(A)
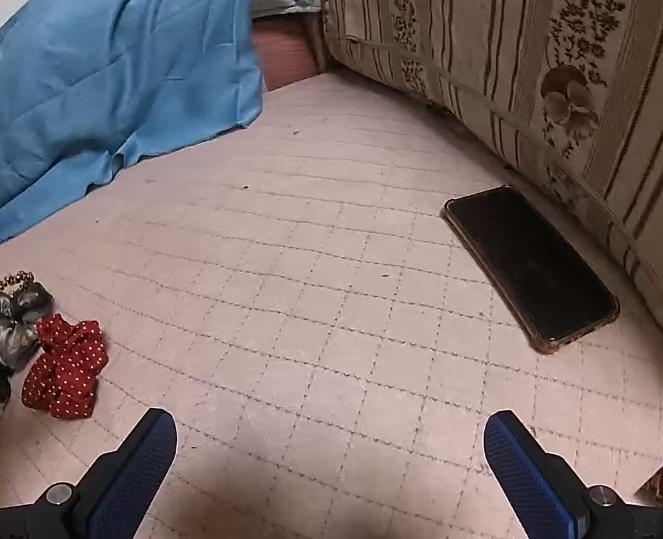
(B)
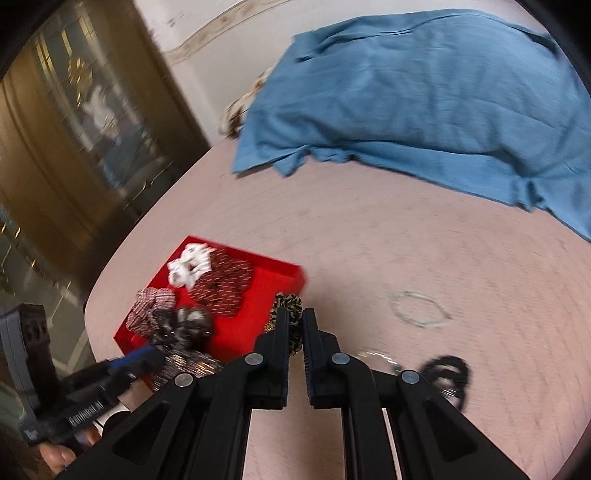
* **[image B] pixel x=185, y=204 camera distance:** 55 cm
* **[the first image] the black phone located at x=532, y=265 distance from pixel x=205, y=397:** 25 cm
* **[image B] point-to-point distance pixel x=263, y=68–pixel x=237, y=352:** 97 cm
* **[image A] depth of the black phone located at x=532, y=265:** 26 cm
